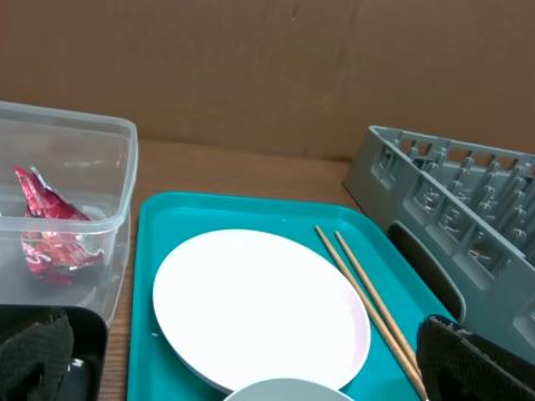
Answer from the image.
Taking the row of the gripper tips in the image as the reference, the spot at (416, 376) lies below it.
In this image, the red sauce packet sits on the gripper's left.
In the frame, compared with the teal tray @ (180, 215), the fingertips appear lower.
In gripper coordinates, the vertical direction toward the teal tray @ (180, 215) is down.
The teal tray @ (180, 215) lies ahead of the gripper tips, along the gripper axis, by 30.2 cm.
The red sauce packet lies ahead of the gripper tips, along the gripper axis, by 11.6 cm.
